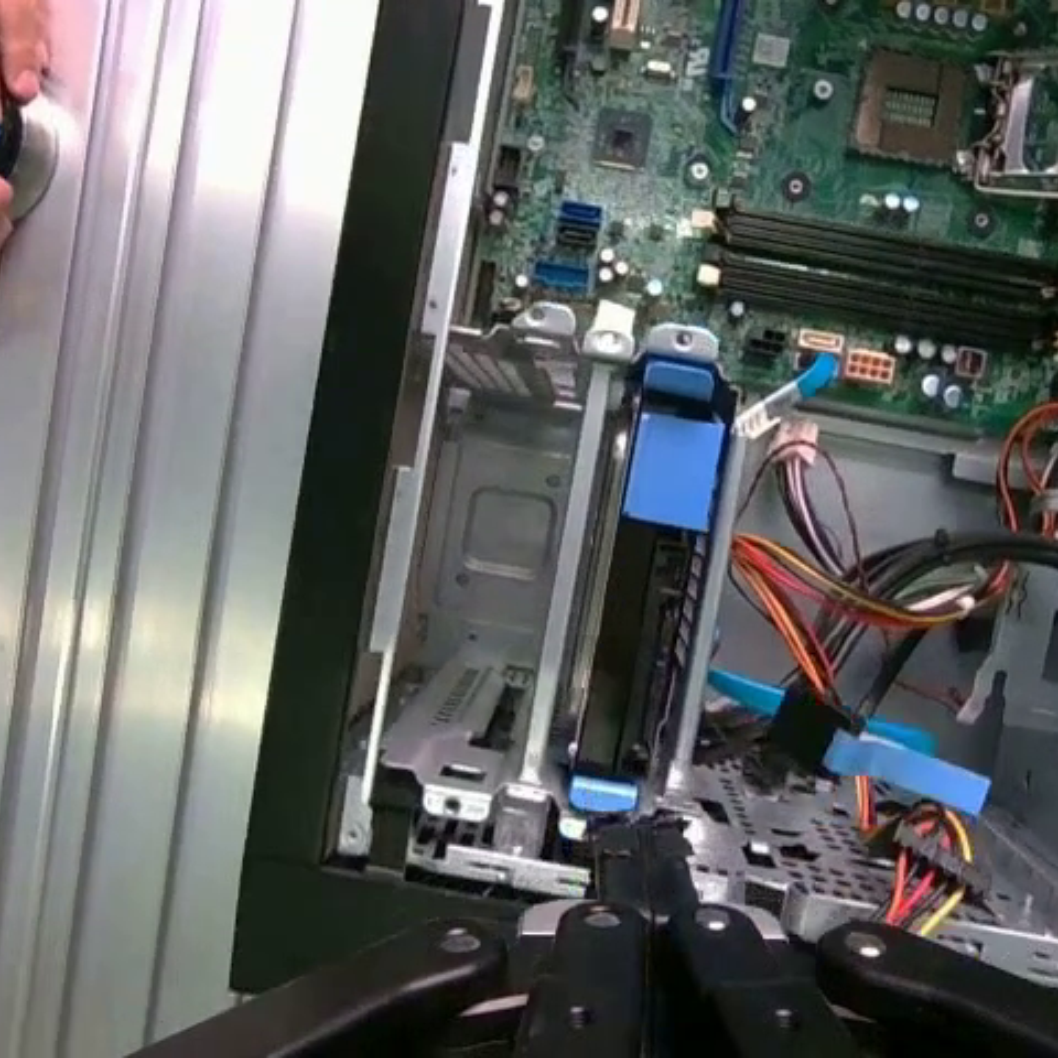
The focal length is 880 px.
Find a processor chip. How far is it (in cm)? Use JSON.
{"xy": [913, 98], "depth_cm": 34.0}
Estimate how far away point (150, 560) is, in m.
0.376
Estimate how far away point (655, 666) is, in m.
0.219
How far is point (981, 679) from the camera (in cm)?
31.0
